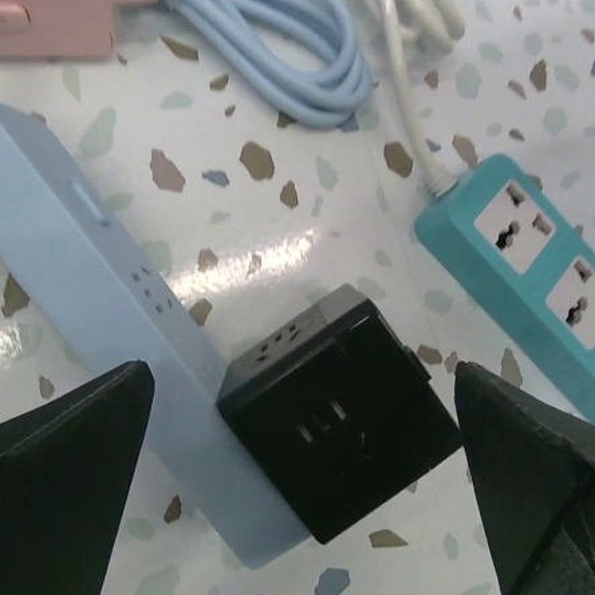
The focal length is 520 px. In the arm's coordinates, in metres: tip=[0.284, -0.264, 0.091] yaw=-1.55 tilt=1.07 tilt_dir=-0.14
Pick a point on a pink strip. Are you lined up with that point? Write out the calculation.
Pink strip: pixel (15, 16)
Spot straight below the gripper: (294, 374)
Gap right in the image ≈ -0.097 m
Gap up in the image ≈ 0.128 m
Image right, in the arm's axes = (cos(yaw), sin(yaw)) = (cos(-1.55), sin(-1.55)) = (0.021, -1.000)
Image up, in the arm's axes = (-sin(yaw), cos(yaw)) = (1.000, 0.021)
Move = gap right × image right + gap up × image up = -0.097 × (0.021, -1.000) + 0.128 × (1.000, 0.021) = (0.126, 0.100) m
Goal = tip + move = (0.284, -0.264) + (0.126, 0.100) = (0.410, -0.164) m
Length of the move = √(0.126² + 0.100²) = 0.161 m
Lined up (within 0.02 m)? 0.161 ≥ 0.02, so no
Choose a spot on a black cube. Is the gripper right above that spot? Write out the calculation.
Black cube: pixel (338, 428)
Spot straight below the gripper: (294, 374)
Gap right in the image ≈ 0.015 m
Gap up in the image ≈ -0.015 m
Image right, in the arm's axes = (cos(yaw), sin(yaw)) = (cos(-1.55), sin(-1.55)) = (0.021, -1.000)
Image up, in the arm's axes = (-sin(yaw), cos(yaw)) = (1.000, 0.021)
Move = gap right × image right + gap up × image up = 0.015 × (0.021, -1.000) + (-0.015) × (1.000, 0.021) = (-0.015, -0.015) m
Goal = tip + move = (0.284, -0.264) + (-0.015, -0.015) = (0.269, -0.279) m
Length of the move = √((-0.015)² + (-0.015)²) = 0.021 m
Lined up (within 0.02 m)? 0.021 ≥ 0.02, so no
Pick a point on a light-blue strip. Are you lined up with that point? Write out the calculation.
Light-blue strip: pixel (69, 284)
Spot straight below the gripper: (294, 374)
Gap right in the image ≈ -0.066 m
Gap up in the image ≈ 0.026 m
Image right, in the arm's axes = (cos(yaw), sin(yaw)) = (cos(-1.55), sin(-1.55)) = (0.021, -1.000)
Image up, in the arm's axes = (-sin(yaw), cos(yaw)) = (1.000, 0.021)
Move = gap right × image right + gap up × image up = -0.066 × (0.021, -1.000) + 0.026 × (1.000, 0.021) = (0.025, 0.067) m
Goal = tip + move = (0.284, -0.264) + (0.025, 0.067) = (0.309, -0.197) m
Length of the move = √(0.025² + 0.067²) = 0.072 m
Lined up (within 0.02 m)? 0.072 ≥ 0.02, so no
